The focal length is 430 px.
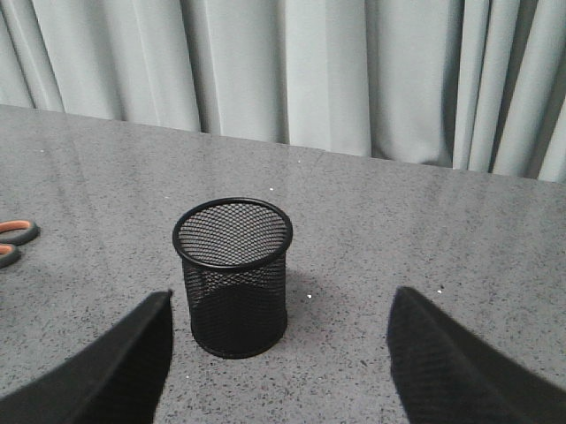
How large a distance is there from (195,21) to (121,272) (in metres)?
0.409

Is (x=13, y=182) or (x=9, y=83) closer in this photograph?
(x=13, y=182)

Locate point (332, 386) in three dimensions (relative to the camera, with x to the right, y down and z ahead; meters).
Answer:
(0.034, 0.135, 0.319)

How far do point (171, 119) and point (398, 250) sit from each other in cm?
45.9

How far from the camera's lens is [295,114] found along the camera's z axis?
667 mm

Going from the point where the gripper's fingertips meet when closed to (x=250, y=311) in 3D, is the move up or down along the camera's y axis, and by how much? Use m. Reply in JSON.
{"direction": "down", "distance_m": 0.049}

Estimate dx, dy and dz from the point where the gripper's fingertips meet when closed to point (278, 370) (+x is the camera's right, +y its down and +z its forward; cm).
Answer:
(-0.7, 9.6, 21.4)

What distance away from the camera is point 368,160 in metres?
0.626

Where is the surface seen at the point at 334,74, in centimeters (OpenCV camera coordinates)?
(6.7, -17.8, 60.4)

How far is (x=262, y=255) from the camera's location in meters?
0.377

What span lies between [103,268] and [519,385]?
0.427 m

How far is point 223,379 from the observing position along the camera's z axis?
12.81 inches

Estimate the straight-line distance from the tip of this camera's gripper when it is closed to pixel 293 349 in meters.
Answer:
0.246

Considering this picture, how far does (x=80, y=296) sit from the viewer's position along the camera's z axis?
0.401 m

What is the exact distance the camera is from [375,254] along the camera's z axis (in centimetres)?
44.8

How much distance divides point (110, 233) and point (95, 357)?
435 mm

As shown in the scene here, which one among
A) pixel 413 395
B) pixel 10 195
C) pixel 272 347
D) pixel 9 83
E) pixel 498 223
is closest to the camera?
pixel 413 395

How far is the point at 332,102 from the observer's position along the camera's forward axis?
0.625 m

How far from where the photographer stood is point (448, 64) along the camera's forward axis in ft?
1.904

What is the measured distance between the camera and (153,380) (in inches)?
3.69

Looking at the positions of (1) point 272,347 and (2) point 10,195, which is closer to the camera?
(1) point 272,347

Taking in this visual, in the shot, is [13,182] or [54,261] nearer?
[54,261]

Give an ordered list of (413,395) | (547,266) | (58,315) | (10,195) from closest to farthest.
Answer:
(413,395) < (58,315) < (547,266) < (10,195)

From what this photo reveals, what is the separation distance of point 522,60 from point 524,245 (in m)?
0.240

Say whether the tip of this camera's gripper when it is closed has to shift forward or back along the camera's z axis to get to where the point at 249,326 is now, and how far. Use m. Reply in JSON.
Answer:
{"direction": "forward", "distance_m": 0.213}

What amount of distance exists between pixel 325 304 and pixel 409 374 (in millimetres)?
294

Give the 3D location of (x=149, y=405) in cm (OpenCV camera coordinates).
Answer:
(-2.9, 4.3, 9.2)
